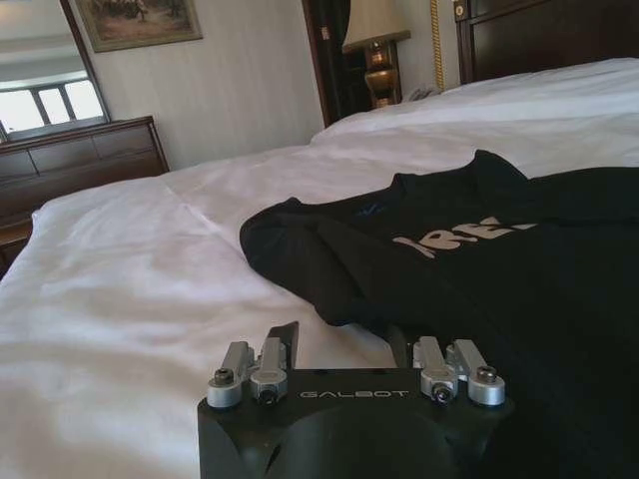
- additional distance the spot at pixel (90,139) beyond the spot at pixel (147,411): 2.28 m
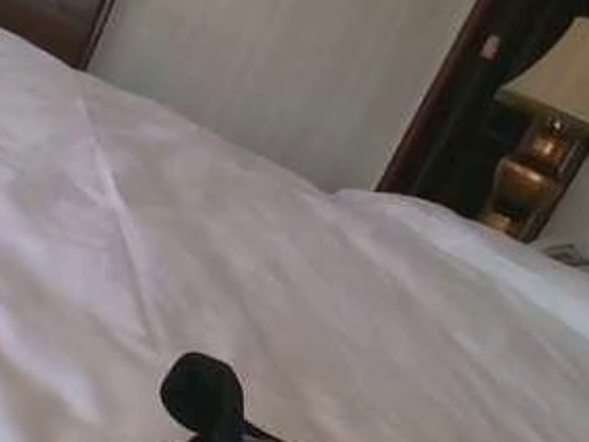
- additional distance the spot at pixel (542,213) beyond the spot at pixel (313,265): 2.06 m
